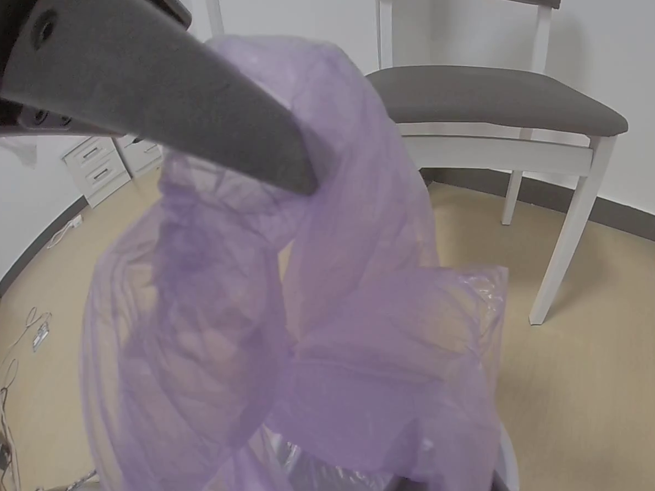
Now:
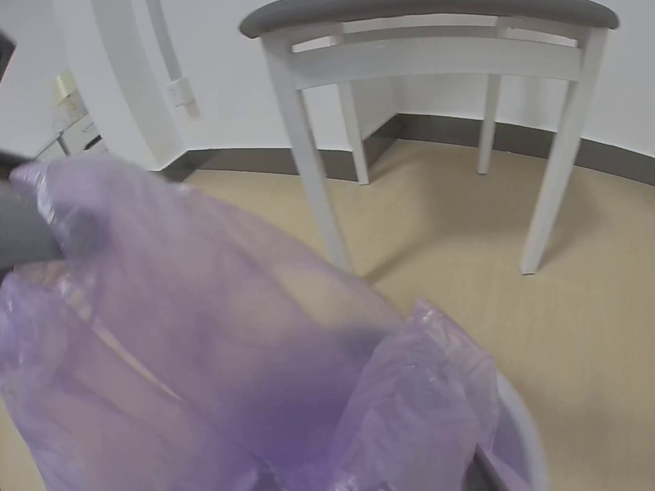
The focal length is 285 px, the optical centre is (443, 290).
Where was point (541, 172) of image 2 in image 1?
[558, 229]
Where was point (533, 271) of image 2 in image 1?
[540, 322]
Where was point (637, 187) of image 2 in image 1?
[648, 245]
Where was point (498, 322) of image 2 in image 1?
[504, 365]
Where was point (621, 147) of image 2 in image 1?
[636, 207]
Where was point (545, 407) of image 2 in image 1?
[535, 442]
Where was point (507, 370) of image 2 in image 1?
[507, 407]
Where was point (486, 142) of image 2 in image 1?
[512, 195]
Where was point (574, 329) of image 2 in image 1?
[570, 377]
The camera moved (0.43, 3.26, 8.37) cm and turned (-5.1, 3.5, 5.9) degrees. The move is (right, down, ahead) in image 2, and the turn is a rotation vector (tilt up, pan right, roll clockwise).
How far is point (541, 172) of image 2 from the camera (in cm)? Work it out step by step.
Match in image 1: (558, 229)
Lens distortion: too large to triangulate
Depth ≈ 77.6 cm
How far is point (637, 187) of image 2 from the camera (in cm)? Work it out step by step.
Match in image 1: (648, 245)
Lens distortion: too large to triangulate
Depth ≈ 75.1 cm
